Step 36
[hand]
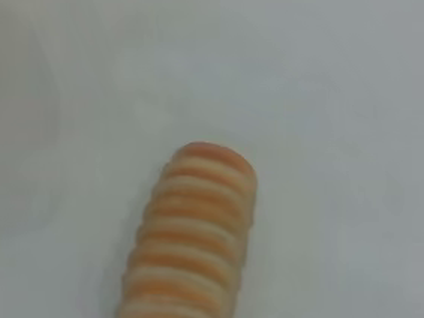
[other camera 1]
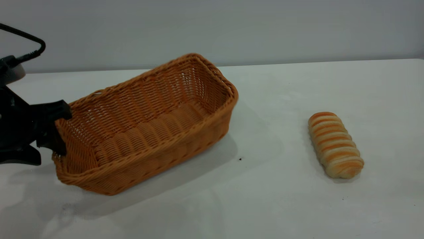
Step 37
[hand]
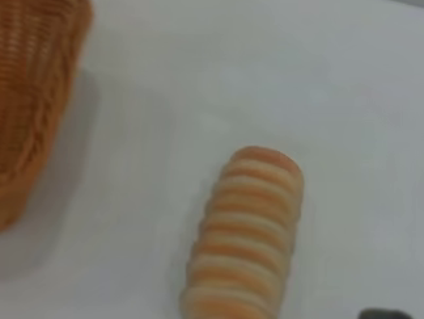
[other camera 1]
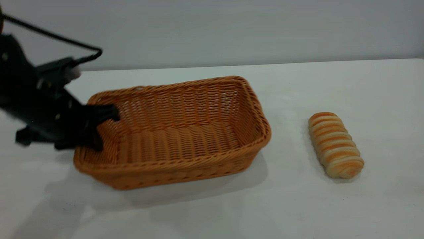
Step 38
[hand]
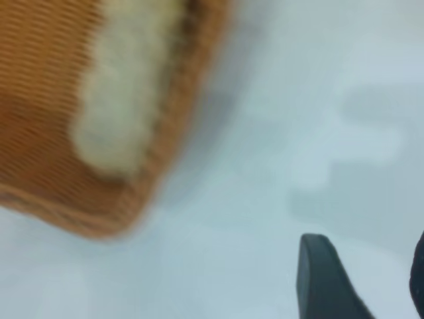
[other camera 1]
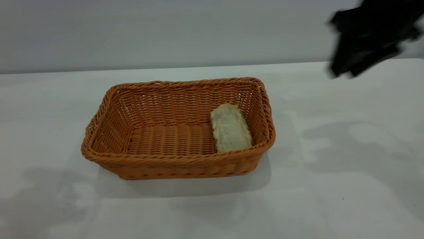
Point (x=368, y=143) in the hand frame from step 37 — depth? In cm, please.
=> 62.8 cm.
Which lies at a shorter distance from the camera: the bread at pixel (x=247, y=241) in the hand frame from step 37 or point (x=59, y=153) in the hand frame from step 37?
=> The bread at pixel (x=247, y=241) in the hand frame from step 37.
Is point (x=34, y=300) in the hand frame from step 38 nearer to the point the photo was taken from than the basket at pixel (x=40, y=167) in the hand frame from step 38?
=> No.
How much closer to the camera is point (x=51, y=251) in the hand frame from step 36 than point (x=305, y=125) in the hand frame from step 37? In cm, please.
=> 9.6 cm.
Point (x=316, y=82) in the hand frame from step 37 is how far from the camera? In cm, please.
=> 66.7 cm.
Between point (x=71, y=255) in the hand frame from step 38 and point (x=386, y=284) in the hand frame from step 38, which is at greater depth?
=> Point (x=71, y=255) in the hand frame from step 38.
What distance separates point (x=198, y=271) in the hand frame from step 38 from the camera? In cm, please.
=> 33.3 cm.
